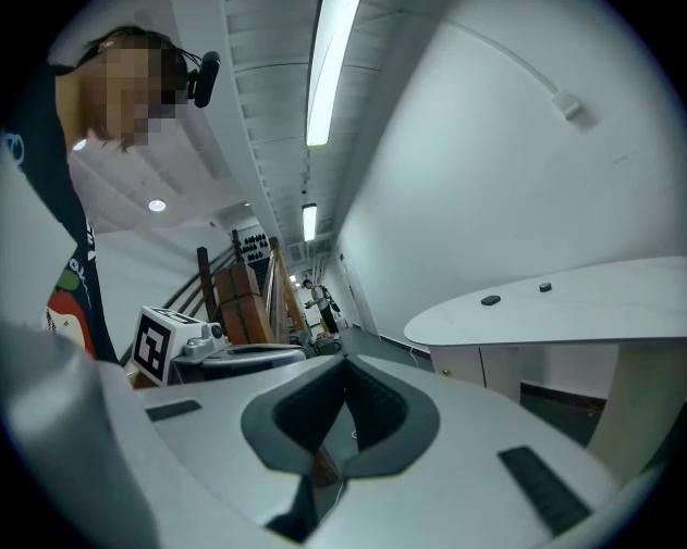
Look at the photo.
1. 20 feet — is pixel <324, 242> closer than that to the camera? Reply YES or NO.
YES
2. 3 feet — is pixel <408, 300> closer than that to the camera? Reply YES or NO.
NO
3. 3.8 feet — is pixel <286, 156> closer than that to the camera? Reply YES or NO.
NO
